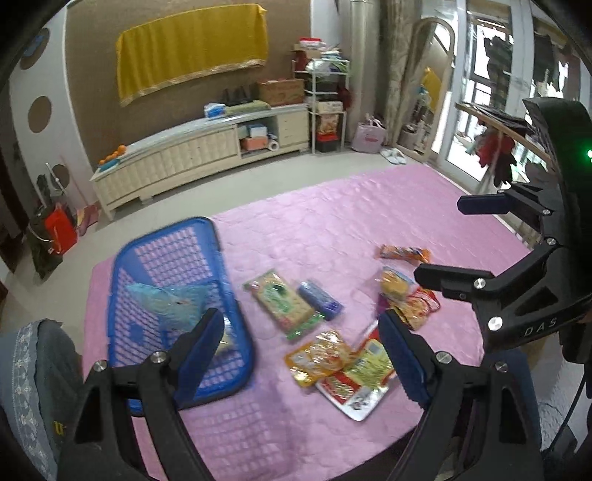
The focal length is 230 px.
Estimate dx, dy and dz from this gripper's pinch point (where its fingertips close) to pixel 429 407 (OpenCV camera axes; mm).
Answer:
(40, 15, -81)

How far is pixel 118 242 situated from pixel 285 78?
5.858ft

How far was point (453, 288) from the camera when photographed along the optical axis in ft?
0.33

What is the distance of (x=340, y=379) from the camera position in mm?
268

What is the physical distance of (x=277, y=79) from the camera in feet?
4.91

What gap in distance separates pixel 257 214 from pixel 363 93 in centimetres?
169.1

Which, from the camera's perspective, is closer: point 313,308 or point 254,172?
point 313,308

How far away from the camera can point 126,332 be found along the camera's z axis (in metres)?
0.22

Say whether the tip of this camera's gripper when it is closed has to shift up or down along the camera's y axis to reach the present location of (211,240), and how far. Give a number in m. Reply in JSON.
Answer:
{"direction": "up", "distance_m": 0.046}

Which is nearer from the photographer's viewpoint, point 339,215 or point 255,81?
point 339,215

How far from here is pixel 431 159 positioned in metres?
1.73

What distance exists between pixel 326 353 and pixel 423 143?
2.42 m

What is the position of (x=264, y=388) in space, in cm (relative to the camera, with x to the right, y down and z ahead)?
(-4.9, 19.0, 26.5)

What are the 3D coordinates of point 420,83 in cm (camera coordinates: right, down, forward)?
(125.8, -173.3, 164.5)

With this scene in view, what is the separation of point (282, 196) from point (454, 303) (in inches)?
18.46

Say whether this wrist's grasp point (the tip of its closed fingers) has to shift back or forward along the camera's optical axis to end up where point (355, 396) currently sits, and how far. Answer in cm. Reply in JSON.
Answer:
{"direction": "forward", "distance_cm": 12.0}

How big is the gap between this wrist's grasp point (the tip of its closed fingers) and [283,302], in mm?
223

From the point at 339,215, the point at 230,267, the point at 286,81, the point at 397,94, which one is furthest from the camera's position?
the point at 397,94

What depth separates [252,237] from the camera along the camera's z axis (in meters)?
0.47

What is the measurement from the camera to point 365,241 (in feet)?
1.50

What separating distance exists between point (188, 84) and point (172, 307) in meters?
1.74

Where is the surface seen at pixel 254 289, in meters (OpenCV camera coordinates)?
(-0.076, 0.067, 0.365)

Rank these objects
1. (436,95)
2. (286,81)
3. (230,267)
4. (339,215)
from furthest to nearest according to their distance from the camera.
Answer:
(436,95)
(286,81)
(339,215)
(230,267)

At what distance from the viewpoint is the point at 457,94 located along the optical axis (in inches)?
45.81

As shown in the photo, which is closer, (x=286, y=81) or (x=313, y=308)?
(x=313, y=308)

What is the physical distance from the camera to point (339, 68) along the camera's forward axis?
1.31 m

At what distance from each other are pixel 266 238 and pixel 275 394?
304mm
